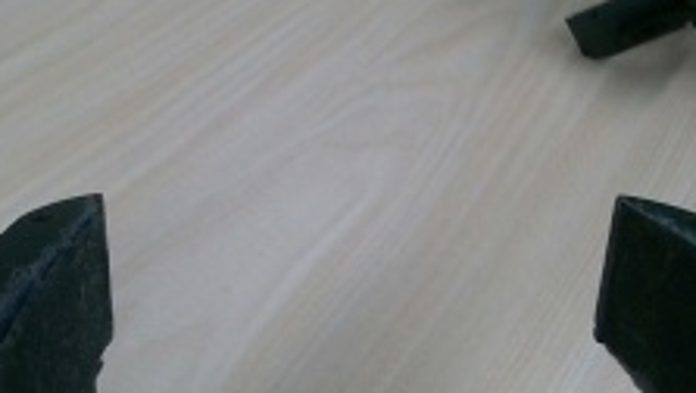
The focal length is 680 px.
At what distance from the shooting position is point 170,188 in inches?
8.92

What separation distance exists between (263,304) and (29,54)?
0.135m

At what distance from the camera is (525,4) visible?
317mm

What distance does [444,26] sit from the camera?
298mm

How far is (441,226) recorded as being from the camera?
0.238m

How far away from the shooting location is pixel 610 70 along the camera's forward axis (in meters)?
0.300

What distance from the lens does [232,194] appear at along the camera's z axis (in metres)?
0.229

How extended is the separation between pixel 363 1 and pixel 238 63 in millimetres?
69

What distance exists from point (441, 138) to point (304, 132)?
5.3cm

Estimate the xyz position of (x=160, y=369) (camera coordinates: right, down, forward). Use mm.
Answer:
(-54, 50, 191)

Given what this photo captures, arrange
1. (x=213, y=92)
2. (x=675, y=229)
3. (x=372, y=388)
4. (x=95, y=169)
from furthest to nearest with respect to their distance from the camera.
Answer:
(x=213, y=92), (x=95, y=169), (x=372, y=388), (x=675, y=229)

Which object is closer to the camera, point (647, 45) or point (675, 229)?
point (675, 229)

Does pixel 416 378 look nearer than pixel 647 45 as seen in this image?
Yes

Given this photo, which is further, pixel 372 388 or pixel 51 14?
pixel 51 14

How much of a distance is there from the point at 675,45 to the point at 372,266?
7.56 inches

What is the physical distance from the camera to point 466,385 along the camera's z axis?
0.206m

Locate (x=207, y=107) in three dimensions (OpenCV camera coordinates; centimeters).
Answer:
(-5.3, -3.3, 24.9)

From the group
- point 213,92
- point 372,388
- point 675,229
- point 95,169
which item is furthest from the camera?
point 213,92

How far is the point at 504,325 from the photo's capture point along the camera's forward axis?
22.0 cm

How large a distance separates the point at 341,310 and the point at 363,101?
0.293 ft

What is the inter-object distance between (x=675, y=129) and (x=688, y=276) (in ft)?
0.730

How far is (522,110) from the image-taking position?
27.7cm

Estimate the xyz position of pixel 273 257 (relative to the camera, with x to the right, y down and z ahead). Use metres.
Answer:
(-0.025, 0.020, 0.219)
